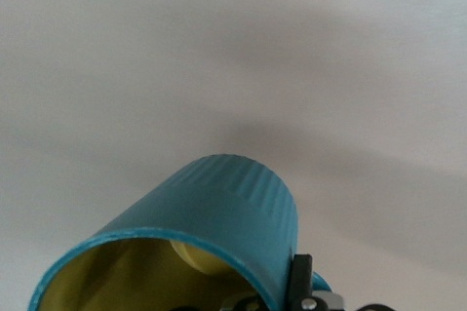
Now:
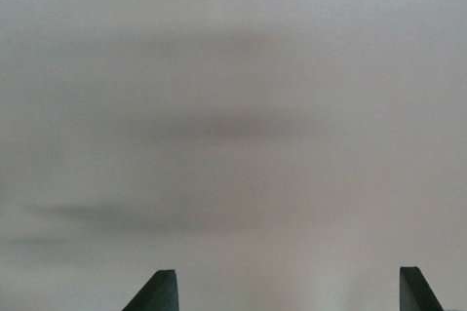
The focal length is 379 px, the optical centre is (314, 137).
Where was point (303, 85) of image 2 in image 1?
[456, 163]
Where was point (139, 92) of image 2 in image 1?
[174, 88]
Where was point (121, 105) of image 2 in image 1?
[138, 101]
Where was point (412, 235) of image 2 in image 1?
out of view
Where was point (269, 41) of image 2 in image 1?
[427, 71]
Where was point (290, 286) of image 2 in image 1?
out of view
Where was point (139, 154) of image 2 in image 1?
[144, 184]
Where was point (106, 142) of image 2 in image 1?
[99, 150]
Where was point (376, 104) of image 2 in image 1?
out of view
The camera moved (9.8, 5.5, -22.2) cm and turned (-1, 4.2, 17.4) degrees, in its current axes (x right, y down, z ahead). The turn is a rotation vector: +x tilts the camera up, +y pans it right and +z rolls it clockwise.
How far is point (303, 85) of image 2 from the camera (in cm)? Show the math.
Same point in image 1: (456, 163)
Lens distortion: small
With the camera's turn undone = (456, 163) rotated by (1, -4.2, -17.4) degrees = (426, 117)
Disparity in x = 426 − 303 = 123 px
Pixels from centre = 426 − 314 = 112 px
Depth = (focal length × move right − pixels from centre × move ahead) ÷ disparity = (379 × 9.8 − 112 × (-22.2)) ÷ 123 = (3714.2 − (-2486.4)) ÷ 123 = 6200.6 ÷ 123 = 50.4 cm
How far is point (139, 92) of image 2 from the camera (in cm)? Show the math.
Same point in image 1: (174, 88)
Lens distortion: small
With the camera's turn undone = (174, 88) rotated by (1, -4.2, -17.4) degrees = (132, 130)
Disparity in y = 130 − 92 = 38 px
Pixels from centre = 130 − 137 = -7 px
Depth = (focal length × move down − pixels from centre × move ahead) ÷ disparity = (379 × 5.5 − (-7) × (-22.2)) ÷ 38 = (2084.5 − 155.4) ÷ 38 = 1929.1 ÷ 38 = 50.8 cm
